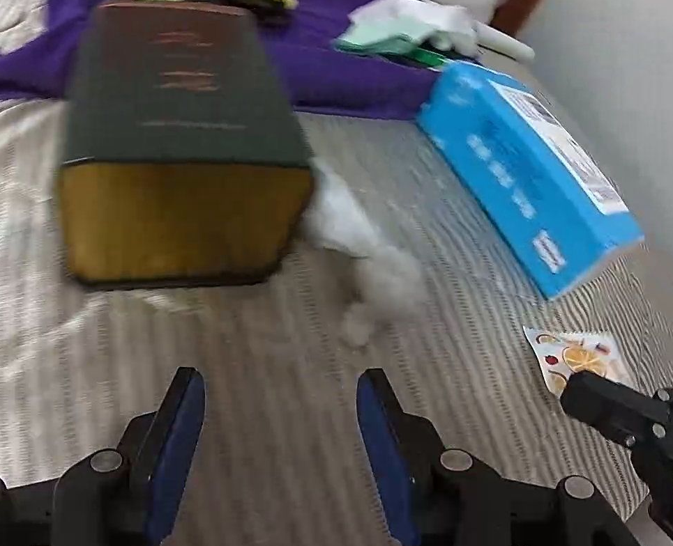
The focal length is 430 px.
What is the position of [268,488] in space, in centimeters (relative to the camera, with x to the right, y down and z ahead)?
(-2.1, 7.1, 12.7)

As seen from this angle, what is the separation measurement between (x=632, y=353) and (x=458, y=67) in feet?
0.79

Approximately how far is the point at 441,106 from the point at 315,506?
0.25 meters

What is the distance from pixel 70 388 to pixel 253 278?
8.0 centimetres

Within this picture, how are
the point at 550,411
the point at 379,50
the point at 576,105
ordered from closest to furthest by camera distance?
1. the point at 550,411
2. the point at 379,50
3. the point at 576,105

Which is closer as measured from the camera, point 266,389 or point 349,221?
point 266,389

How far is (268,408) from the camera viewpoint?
0.467 ft

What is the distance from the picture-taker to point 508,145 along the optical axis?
23.3cm

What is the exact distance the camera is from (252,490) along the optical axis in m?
0.12

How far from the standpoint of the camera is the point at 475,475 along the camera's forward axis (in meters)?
0.07

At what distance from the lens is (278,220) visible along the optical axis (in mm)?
141

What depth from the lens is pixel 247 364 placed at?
14.8 cm

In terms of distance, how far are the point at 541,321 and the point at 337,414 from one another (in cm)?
14.6

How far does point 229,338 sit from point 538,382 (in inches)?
6.23

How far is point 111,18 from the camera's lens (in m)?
0.14

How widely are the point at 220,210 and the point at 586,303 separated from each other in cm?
25.3

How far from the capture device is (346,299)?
0.595ft

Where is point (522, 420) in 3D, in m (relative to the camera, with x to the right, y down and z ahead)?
(0.092, 0.070, 0.185)

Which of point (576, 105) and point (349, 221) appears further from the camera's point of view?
point (576, 105)

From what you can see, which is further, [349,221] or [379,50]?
[379,50]

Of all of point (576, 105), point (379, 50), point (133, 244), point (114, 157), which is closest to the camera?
point (114, 157)

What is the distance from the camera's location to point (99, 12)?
0.14 m

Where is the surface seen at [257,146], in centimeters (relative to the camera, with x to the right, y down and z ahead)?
(-2.2, -3.6, 11.8)
